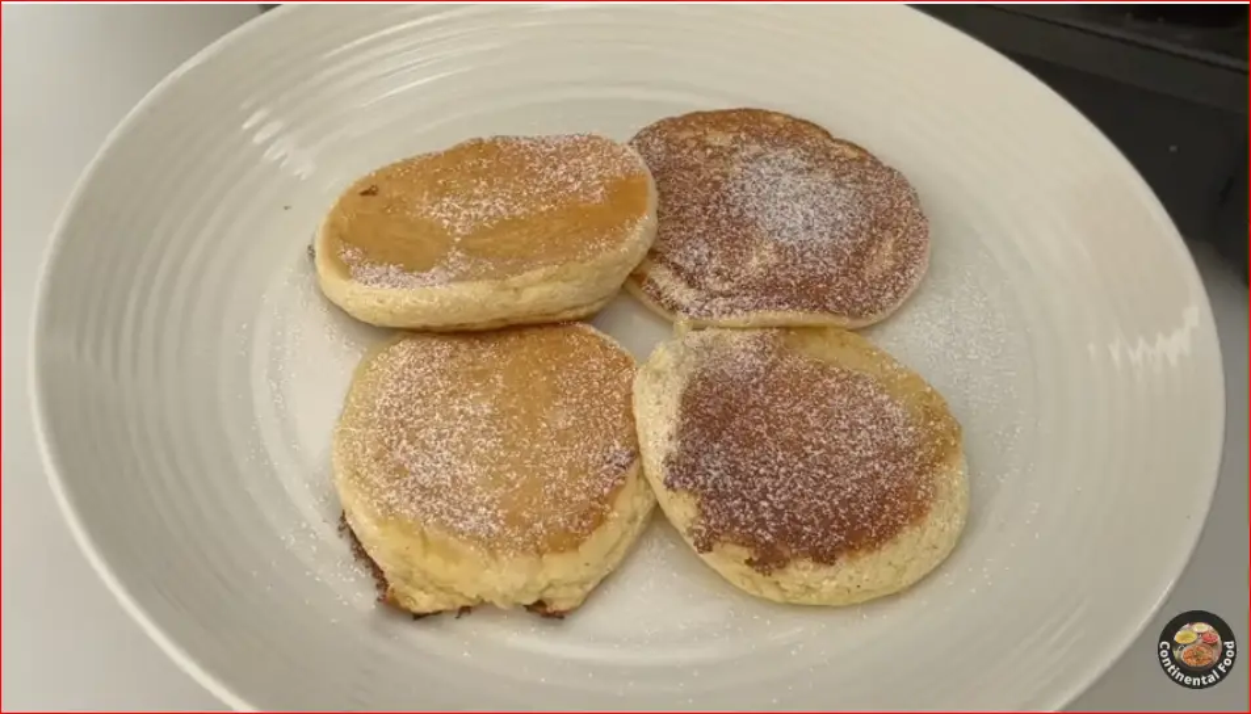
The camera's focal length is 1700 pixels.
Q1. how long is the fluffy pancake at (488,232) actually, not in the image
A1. About 0.083 metres.

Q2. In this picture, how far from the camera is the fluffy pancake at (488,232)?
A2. About 0.413 metres.

